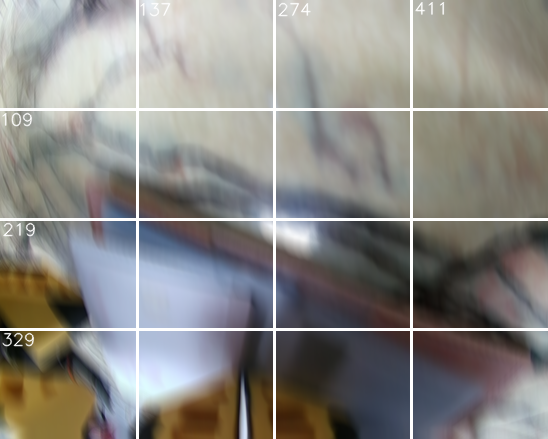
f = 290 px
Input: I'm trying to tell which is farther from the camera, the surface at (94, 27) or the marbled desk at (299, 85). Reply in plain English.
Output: For the surface at (94, 27) versus the marbled desk at (299, 85), the deeper object is the surface at (94, 27).
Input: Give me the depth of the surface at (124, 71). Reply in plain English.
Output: In this image, the depth of the surface at (124, 71) is roughly 76 millimeters.
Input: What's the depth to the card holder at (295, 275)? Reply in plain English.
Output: The card holder at (295, 275) sits 65 millimeters from the camera.
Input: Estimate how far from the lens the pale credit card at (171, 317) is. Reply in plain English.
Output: The pale credit card at (171, 317) sits 77 millimeters from the camera.
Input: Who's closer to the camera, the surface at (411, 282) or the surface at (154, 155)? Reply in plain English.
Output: Of the surface at (411, 282) and the surface at (154, 155), the lower depth value goes to the surface at (411, 282).
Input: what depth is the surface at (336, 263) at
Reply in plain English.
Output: The surface at (336, 263) is at a depth of 64 millimeters.
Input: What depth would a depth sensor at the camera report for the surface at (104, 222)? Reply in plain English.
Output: In camera coordinates, the surface at (104, 222) has a depth of 91 millimeters.
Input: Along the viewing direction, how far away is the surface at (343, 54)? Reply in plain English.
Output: The surface at (343, 54) lies at roughly 47 millimeters from the camera.
